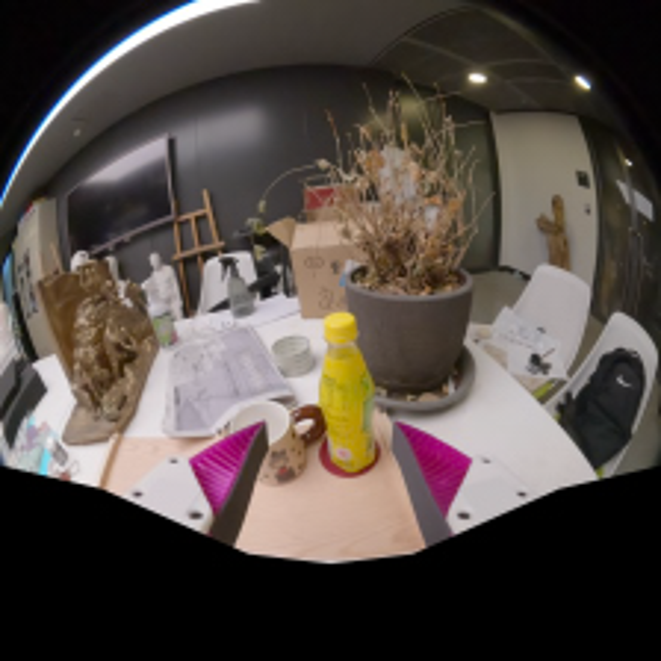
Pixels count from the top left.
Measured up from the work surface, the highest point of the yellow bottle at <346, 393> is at 0.227 meters.
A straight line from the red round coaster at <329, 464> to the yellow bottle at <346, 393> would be 0.161 meters long.
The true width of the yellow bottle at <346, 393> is 0.056 meters.
